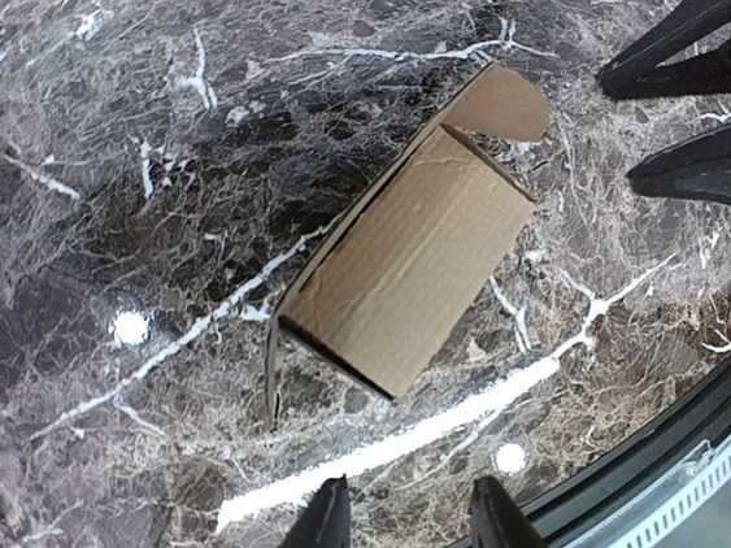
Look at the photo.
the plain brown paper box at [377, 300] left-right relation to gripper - left
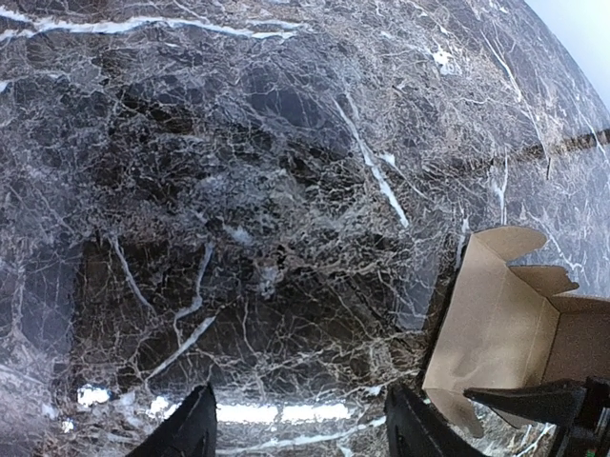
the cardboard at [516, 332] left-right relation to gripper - right
